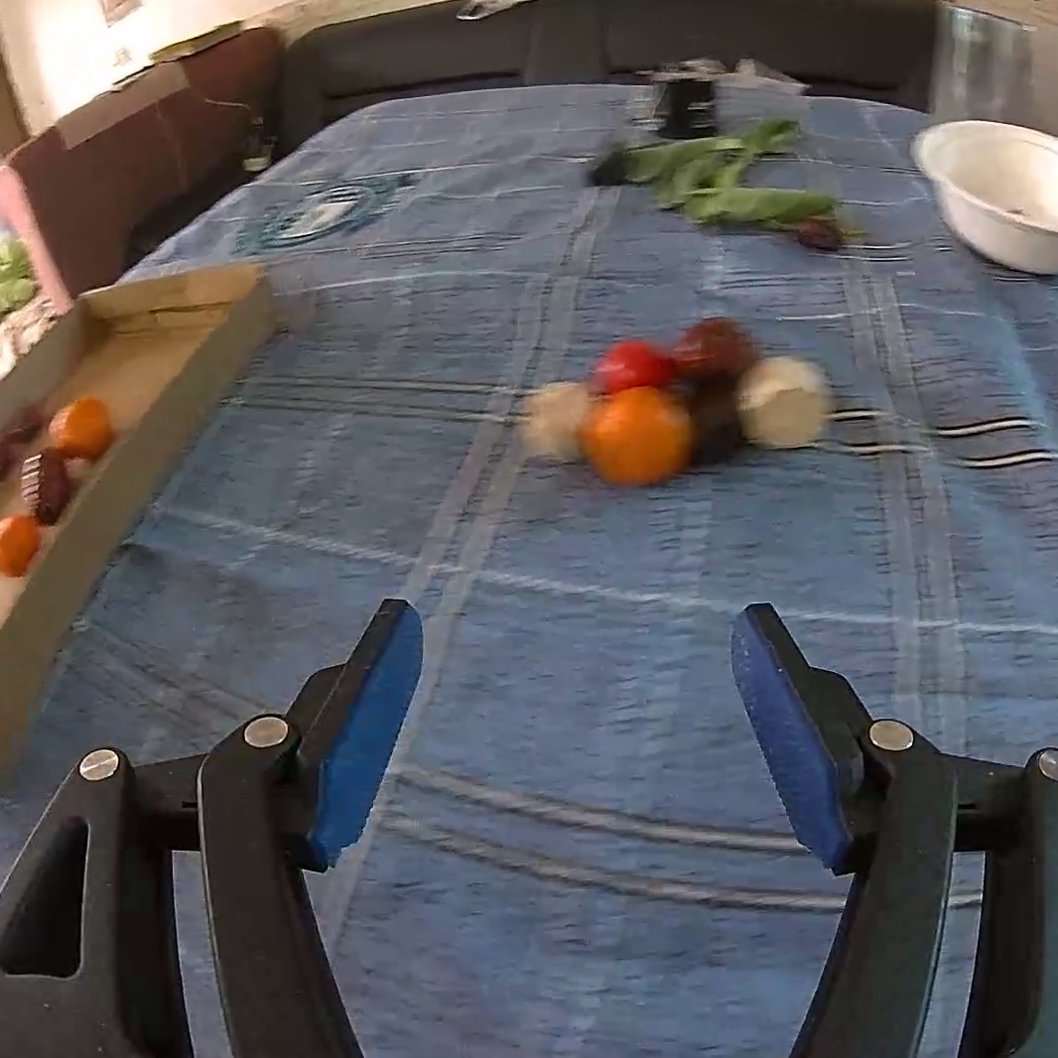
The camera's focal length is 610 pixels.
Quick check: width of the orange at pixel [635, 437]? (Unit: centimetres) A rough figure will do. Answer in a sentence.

The width of the orange at pixel [635, 437] is 4 cm.

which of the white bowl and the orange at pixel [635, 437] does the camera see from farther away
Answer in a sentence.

Comparing how far the white bowl and the orange at pixel [635, 437] are from the camera, the farther is the white bowl.

